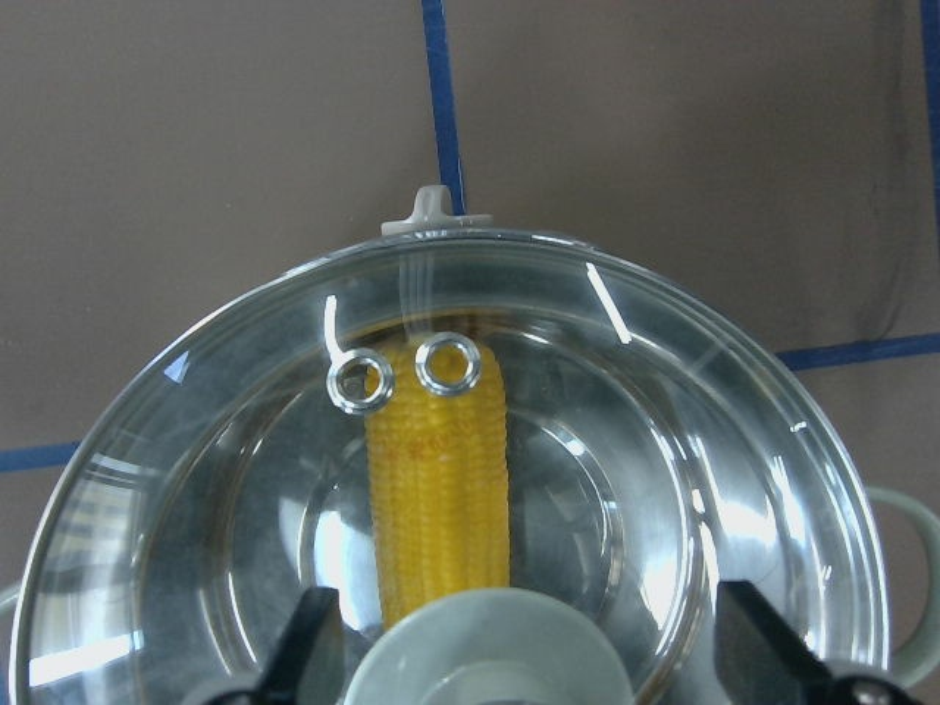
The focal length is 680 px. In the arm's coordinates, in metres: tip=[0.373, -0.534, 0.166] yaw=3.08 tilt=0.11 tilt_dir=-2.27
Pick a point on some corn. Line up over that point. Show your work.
Corn: at (438, 481)
Where the gripper would land: (525, 603)
Offset right in the image ≈ -0.019 m
Offset up in the image ≈ 0.015 m
Image right, in the arm's axes = (cos(yaw), sin(yaw)) = (cos(3.08), sin(3.08)) = (-0.998, 0.062)
Image up, in the arm's axes = (-sin(yaw), cos(yaw)) = (-0.062, -0.998)
Move = offset right × image right + offset up × image up = -0.019 × (-0.998, 0.062) + 0.015 × (-0.062, -0.998) = (0.018, -0.016) m
Goal = tip + move = (0.373, -0.534) + (0.018, -0.016) = (0.391, -0.550) m
Distance to move = √(0.018² + (-0.016)²) = 0.024 m
Lined up already (within 0.02 m)? 0.024 ≥ 0.02, so no
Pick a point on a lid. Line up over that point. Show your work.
Lid: at (677, 469)
Where the gripper would land: (525, 603)
Offset right in the image ≈ 0.072 m
Offset up in the image ≈ 0.012 m
Image right, in the arm's axes = (cos(yaw), sin(yaw)) = (cos(3.08), sin(3.08)) = (-0.998, 0.062)
Image up, in the arm's axes = (-sin(yaw), cos(yaw)) = (-0.062, -0.998)
Move = offset right × image right + offset up × image up = 0.072 × (-0.998, 0.062) + 0.012 × (-0.062, -0.998) = (-0.073, -0.008) m
Goal = tip + move = (0.373, -0.534) + (-0.073, -0.008) = (0.300, -0.542) m
Distance to move = √((-0.073)² + (-0.008)²) = 0.073 m
Lined up already (within 0.02 m)? 0.073 ≥ 0.02, so no
